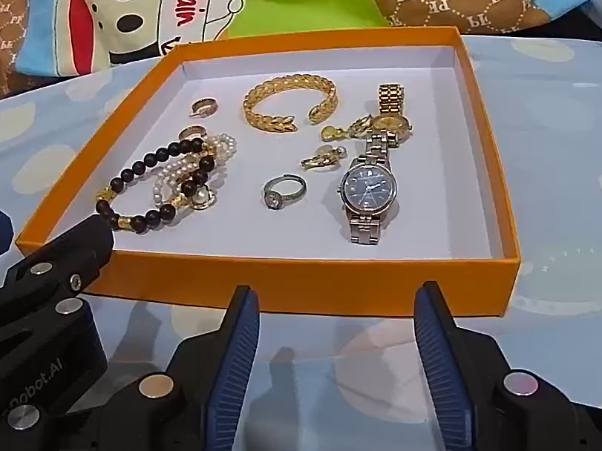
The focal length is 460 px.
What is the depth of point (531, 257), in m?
0.175
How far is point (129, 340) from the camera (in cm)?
16.4
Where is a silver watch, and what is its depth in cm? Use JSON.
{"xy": [367, 186], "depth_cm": 19.8}
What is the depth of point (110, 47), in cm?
41.1
